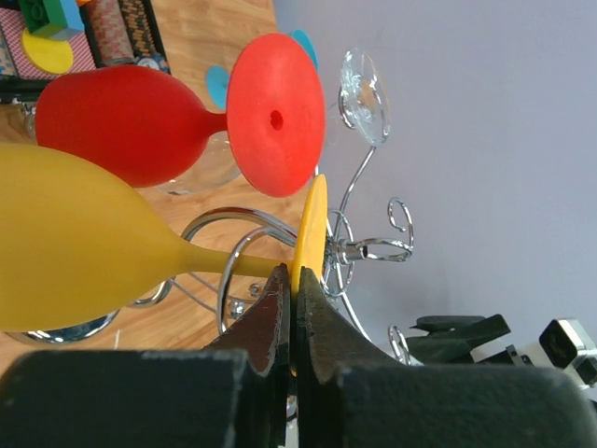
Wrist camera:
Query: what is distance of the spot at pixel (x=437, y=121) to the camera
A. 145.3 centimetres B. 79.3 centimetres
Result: B.
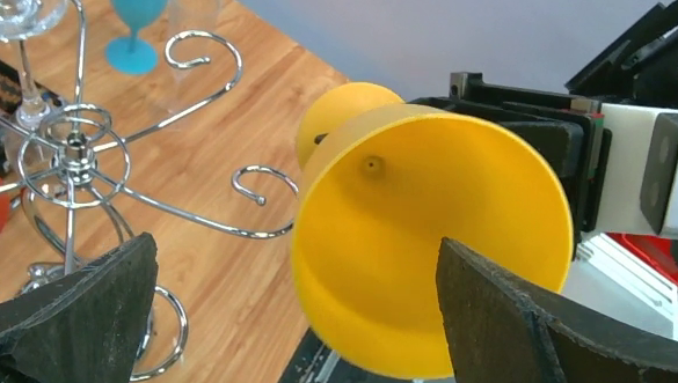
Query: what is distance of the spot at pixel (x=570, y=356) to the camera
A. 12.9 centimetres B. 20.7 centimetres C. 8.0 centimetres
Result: C.
